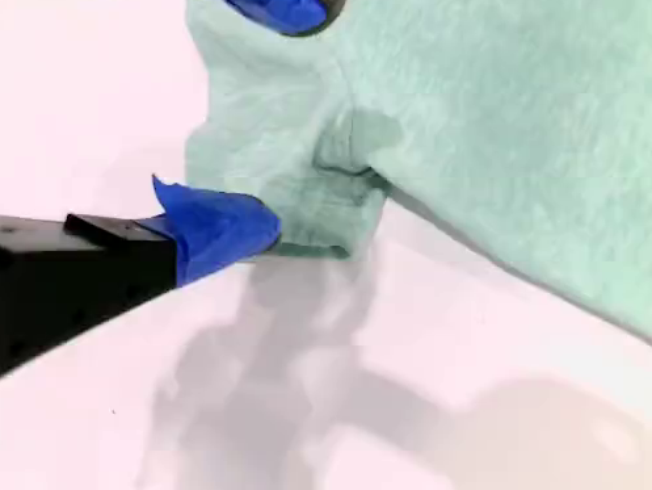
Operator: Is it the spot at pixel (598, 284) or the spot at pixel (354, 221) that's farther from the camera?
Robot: The spot at pixel (354, 221).
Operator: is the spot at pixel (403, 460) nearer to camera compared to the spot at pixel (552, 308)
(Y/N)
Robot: N.
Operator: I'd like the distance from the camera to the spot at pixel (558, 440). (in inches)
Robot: Approximately 5.7 inches.
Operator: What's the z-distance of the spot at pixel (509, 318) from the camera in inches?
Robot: Approximately 6.0 inches.
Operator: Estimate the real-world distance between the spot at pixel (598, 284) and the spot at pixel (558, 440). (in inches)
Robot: Approximately 1.7 inches.
